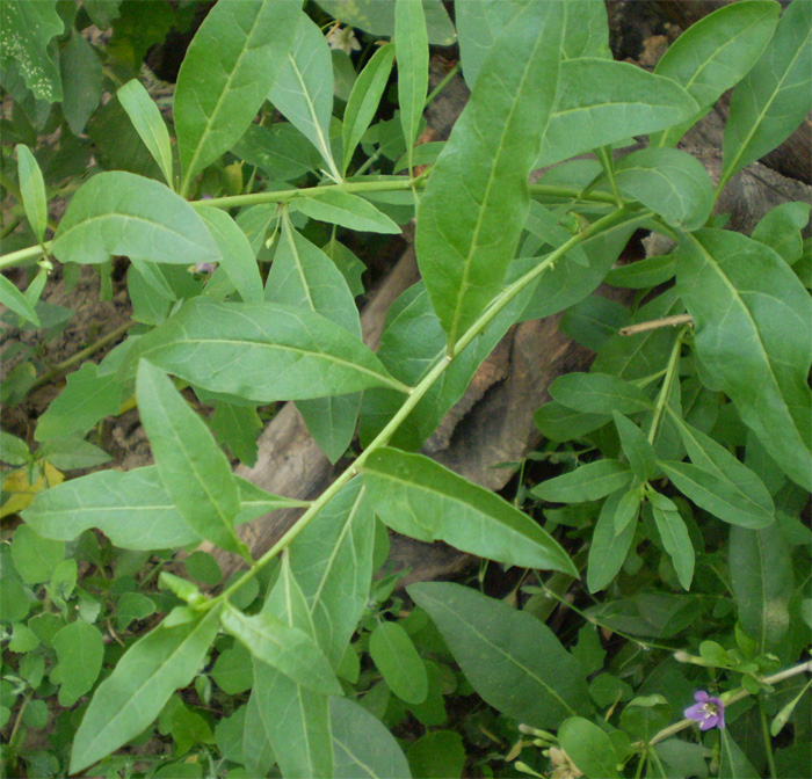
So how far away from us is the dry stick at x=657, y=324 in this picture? About 0.328 meters.
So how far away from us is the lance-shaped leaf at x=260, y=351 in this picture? About 0.247 meters.
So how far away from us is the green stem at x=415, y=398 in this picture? About 0.254 meters.
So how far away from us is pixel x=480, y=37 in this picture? About 0.267 meters.
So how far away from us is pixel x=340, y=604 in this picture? About 0.253 meters.
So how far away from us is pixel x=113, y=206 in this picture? About 0.237 meters.
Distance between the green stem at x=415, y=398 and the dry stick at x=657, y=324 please About 0.109 meters.
